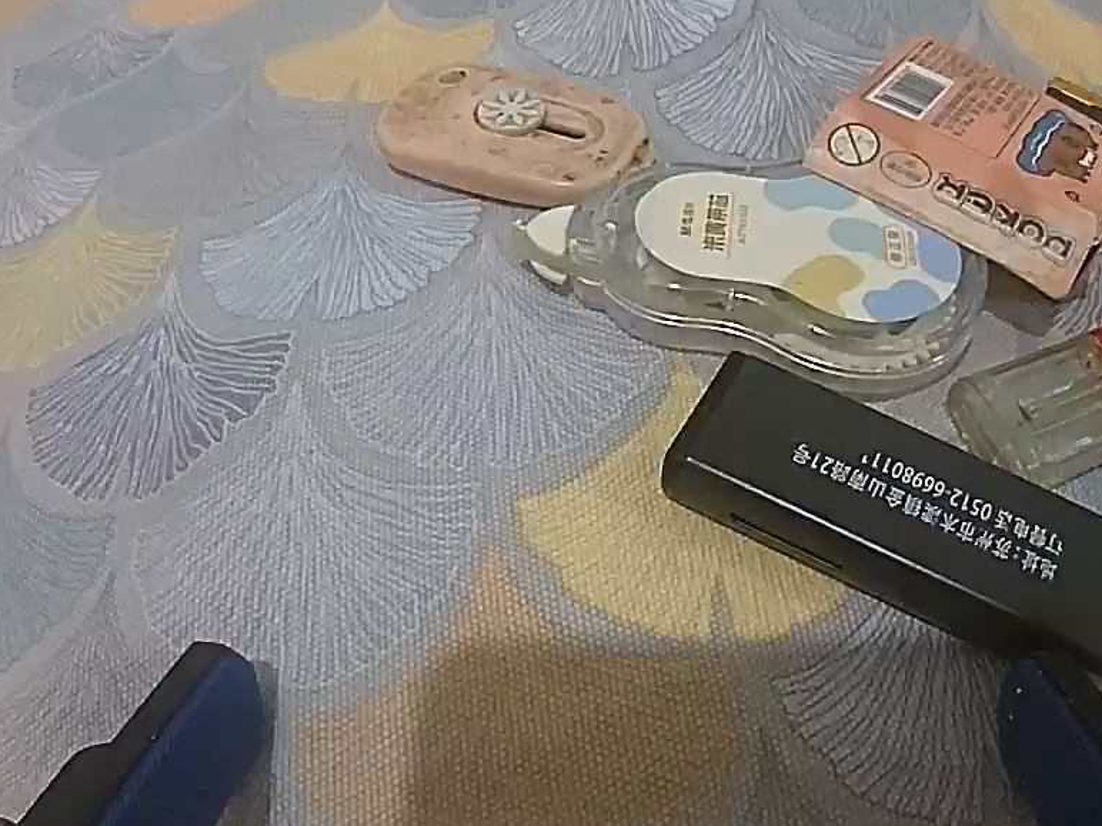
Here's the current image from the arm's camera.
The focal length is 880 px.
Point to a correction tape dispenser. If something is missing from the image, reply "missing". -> 774,277
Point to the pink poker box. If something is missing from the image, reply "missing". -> 974,170
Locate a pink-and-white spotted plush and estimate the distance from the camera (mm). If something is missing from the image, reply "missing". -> missing
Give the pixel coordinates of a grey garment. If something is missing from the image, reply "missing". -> missing
